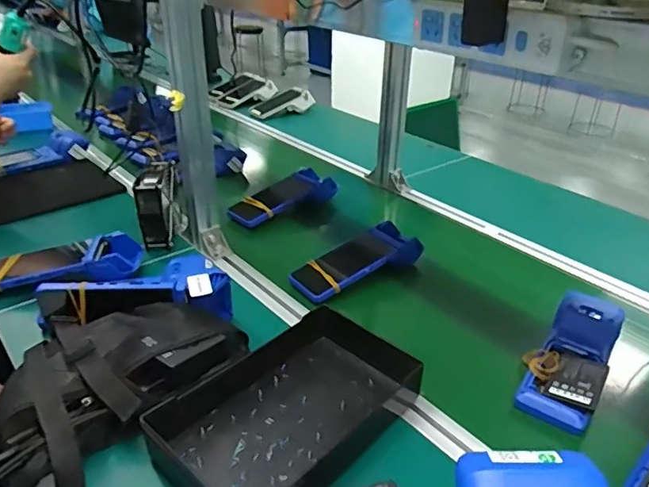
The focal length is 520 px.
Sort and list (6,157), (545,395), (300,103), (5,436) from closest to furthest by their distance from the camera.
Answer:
1. (5,436)
2. (545,395)
3. (6,157)
4. (300,103)

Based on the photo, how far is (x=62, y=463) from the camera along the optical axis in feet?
1.628

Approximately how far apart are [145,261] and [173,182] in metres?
0.152

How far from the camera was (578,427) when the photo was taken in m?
0.559

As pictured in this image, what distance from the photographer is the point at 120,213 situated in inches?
43.10

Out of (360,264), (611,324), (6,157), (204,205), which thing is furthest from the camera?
(6,157)

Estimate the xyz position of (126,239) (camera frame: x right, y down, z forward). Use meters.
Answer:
(-0.304, -0.007, 0.826)

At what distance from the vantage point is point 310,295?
0.765 m

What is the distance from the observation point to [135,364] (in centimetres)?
57.7

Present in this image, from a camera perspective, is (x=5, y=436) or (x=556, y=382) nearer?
(x=5, y=436)

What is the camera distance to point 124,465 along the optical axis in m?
0.536

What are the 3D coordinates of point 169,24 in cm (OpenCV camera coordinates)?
(-21.7, -30.7, 74.8)

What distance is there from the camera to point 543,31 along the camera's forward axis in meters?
0.489

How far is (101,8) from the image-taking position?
2.383m

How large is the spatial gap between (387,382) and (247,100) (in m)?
1.318

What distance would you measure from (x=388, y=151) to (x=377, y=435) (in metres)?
0.698

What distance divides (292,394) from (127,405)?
0.566ft

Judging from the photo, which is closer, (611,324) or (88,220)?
(611,324)

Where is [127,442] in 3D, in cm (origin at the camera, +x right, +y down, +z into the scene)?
(-19.9, 20.3, 54.6)

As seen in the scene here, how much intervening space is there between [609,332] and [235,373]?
48.0 centimetres

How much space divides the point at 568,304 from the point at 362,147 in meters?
1.329

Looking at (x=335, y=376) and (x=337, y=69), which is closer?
(x=335, y=376)

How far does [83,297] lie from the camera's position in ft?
2.138
